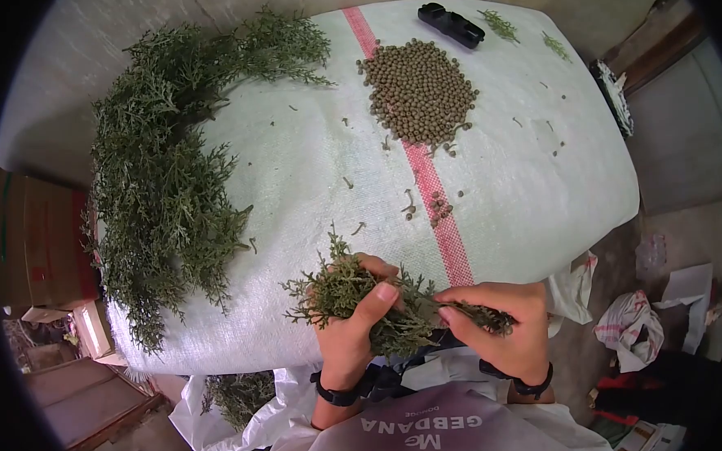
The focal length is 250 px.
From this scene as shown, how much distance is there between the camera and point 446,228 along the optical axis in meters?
0.276

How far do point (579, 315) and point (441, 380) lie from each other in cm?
42.7

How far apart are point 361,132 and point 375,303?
204 mm

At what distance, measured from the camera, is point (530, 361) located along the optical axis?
0.167m

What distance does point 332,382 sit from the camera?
0.225 meters

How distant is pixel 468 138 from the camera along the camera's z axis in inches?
11.26

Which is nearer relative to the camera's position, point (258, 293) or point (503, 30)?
point (258, 293)

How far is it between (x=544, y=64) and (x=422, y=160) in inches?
13.78

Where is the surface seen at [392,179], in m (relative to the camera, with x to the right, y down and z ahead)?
(0.037, -0.053, 0.285)

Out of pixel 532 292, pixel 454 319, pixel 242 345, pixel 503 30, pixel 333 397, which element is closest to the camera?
pixel 532 292

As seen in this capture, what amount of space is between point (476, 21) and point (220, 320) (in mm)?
627

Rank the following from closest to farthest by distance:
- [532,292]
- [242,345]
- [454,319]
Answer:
[532,292]
[454,319]
[242,345]

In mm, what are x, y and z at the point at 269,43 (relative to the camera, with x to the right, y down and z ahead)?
(-137, -265, 278)

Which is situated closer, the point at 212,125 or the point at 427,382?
the point at 212,125

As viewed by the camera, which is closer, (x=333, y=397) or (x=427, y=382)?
(x=333, y=397)

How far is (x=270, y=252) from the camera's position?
10.83 inches

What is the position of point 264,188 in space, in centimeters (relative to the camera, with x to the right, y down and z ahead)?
(-11.5, -4.3, 28.3)

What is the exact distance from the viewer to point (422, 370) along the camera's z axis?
0.347 metres

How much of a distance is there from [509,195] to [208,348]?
44.6 centimetres

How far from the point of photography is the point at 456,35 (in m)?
0.289

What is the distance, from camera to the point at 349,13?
30.5 cm

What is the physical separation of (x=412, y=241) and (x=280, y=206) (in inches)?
6.14

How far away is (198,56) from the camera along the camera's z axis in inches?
8.99
